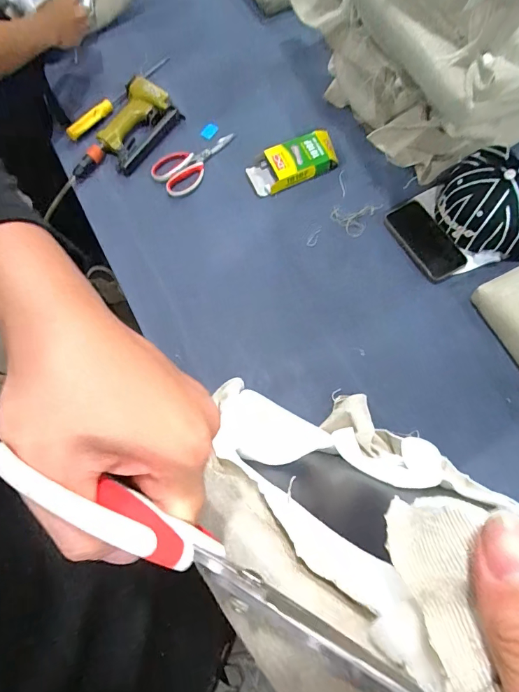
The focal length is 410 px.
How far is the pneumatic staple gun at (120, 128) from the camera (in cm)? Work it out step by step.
Edge pixels: (143, 77), (76, 182)
Real size across the line of sight ≈ 25.4 cm
Size in pixels = √((143 - 76)² + (182 - 77)²) = 125 px
Distance from the camera = focal length × real size / size in pixels = 410 × 25.4 / 125 = 83.3 cm
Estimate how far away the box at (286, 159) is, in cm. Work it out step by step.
Edge pixels: (249, 180), (333, 145)
Real size across the line of sight ≈ 18.2 cm
Size in pixels = √((333 - 249)² + (180 - 145)²) = 91 px
Distance from the camera = focal length × real size / size in pixels = 410 × 18.2 / 91 = 82.0 cm
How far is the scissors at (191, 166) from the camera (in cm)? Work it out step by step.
Edge pixels: (152, 168), (232, 141)
Real size across the line of sight ≈ 17.4 cm
Size in pixels = √((232 - 152)² + (168 - 141)²) = 84 px
Distance from the camera = focal length × real size / size in pixels = 410 × 17.4 / 84 = 84.9 cm
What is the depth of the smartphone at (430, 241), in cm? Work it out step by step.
Edge pixels: (396, 208), (452, 275)
Real size across the line of sight ≈ 16.3 cm
Size in pixels = √((452 - 396)² + (275 - 208)²) = 87 px
Distance from the camera = focal length × real size / size in pixels = 410 × 16.3 / 87 = 76.8 cm
